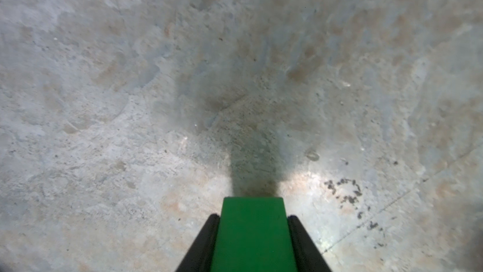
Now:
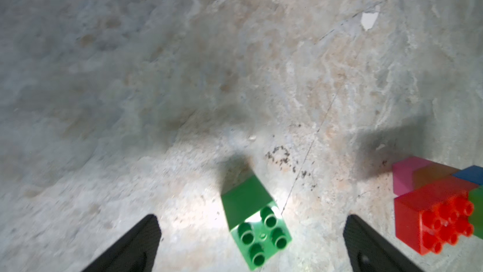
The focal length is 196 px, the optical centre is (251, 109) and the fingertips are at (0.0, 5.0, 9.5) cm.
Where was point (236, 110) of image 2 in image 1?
[303, 112]
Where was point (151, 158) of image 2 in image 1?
[181, 135]
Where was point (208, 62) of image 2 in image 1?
[282, 28]
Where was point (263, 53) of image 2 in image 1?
[379, 32]
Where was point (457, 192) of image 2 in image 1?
out of view
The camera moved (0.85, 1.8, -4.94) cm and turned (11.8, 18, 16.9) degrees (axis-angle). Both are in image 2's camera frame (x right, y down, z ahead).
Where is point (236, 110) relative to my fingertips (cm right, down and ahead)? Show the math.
Same point in image 1: (303, 112)
Lens distortion: small
With the camera's turn undone = (303, 112) rotated by (-11.8, -18, -16.9) degrees = (246, 146)
Parallax in y = 146 − 110 = 36 px
Pixels from centre = 146 − 109 = 37 px
Depth = (focal length × move down − pixels from centre × move ahead) ÷ parallax = (196 × 1.8 − 37 × (-4.94)) ÷ 36 = (352.8 − (-182.78)) ÷ 36 = 535.58 ÷ 36 = 14.9 cm
Right of the camera = (x − centre x) × depth ÷ focal length = (236 − 251) × 14.9 ÷ 196 = -1.1 cm
Down from the camera = (y − centre y) × depth ÷ focal length = (110 − 109) × 14.9 ÷ 196 = 0.1 cm
From the fingertips = (right, down, depth) − fingertips = (-1.1, 0.1, 14.9) − (0.0, 5.0, 9.5) = (-1.1, -4.9, 5.4) cm
Between the fingers? no
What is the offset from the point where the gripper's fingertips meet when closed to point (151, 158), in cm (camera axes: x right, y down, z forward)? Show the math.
Same point in image 1: (181, 135)
Lens distortion: small
With the camera's turn undone = (181, 135) rotated by (-11.8, -18, -16.9) degrees = (114, 222)
Parallax in y = 222 − 158 = 64 px
Pixels from centre = 222 − 109 = 113 px
Depth = (focal length × move down − pixels from centre × move ahead) ÷ parallax = (196 × 1.8 − 113 × (-4.94)) ÷ 64 = (352.8 − (-558.22)) ÷ 64 = 911.02 ÷ 64 = 14.2 cm
Right of the camera ≈ -7.2 cm
Down from the camera ≈ 3.3 cm
From the fingertips = (right, down, depth) − fingertips = (-7.2, 3.3, 14.2) − (0.0, 5.0, 9.5) = (-7.2, -1.7, 4.7) cm
Between the fingers? no
